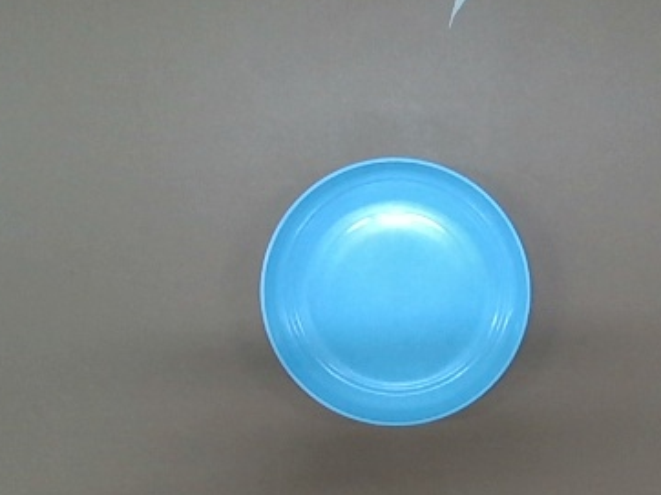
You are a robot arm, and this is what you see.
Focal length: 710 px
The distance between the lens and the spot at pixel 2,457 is 58.4 cm.
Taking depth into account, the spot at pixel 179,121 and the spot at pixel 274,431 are 24.8 cm apart.
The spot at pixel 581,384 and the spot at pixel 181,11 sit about 41.1 cm from each other.
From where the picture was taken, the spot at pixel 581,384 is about 52.9 cm away.
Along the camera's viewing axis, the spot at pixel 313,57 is 53.9 cm out.
